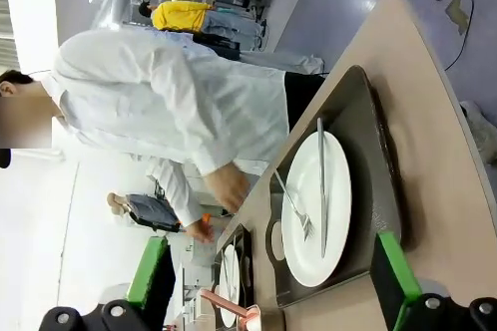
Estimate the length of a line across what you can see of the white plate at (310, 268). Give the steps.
Physical span ≈ 25.4 cm
Edge pixels: (316, 133), (316, 285)
Span in the image = 285 - 133 = 152 px
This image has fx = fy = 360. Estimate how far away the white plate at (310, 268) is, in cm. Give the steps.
Distance = focal length · physical span / span in the image = 360 · 25.4 / 152 = 60.2 cm
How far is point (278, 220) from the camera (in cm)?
75.0
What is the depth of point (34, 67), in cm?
380.8
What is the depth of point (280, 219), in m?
0.719
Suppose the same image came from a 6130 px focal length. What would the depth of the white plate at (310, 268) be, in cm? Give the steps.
Distance = focal length · physical span / span in the image = 6130 · 25.4 / 152 = 1024.4 cm
